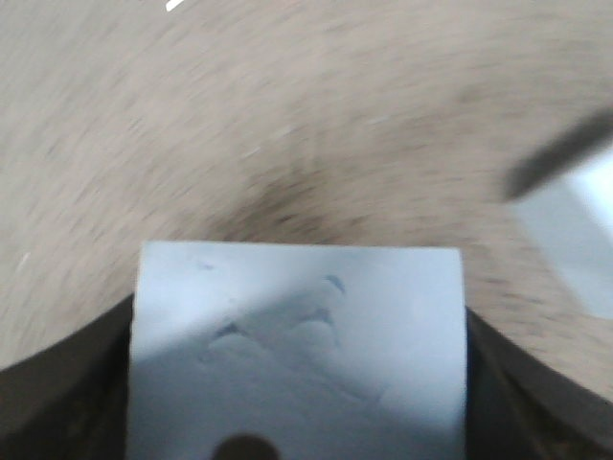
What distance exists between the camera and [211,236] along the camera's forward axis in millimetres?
215

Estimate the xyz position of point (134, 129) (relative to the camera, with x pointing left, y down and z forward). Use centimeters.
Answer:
(8.3, -3.8, 22.6)

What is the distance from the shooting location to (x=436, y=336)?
0.283ft

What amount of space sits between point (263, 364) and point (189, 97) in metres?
0.172

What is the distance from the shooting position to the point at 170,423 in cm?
8.2

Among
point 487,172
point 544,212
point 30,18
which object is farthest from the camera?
point 30,18

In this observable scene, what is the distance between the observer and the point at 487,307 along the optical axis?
0.203m

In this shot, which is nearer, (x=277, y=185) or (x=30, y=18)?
(x=277, y=185)

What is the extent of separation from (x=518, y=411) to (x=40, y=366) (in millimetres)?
74

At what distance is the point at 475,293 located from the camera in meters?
0.204

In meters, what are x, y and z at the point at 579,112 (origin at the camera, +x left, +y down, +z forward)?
(-0.123, -0.043, 0.214)

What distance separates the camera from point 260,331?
0.274 feet

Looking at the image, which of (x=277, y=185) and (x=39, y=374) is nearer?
(x=39, y=374)

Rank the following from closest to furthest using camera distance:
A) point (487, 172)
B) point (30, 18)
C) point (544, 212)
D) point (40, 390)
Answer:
point (40, 390) → point (544, 212) → point (487, 172) → point (30, 18)

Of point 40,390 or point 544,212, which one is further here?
point 544,212

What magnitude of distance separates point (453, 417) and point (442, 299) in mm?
21

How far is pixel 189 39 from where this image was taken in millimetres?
231

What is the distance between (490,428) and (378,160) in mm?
147

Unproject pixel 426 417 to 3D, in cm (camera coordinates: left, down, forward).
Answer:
(-2.1, 3.7, 8.4)

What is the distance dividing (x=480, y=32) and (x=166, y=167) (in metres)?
0.161

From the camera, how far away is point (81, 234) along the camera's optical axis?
0.219m

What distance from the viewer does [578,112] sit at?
21.4 centimetres

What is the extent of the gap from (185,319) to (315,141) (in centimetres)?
14.7
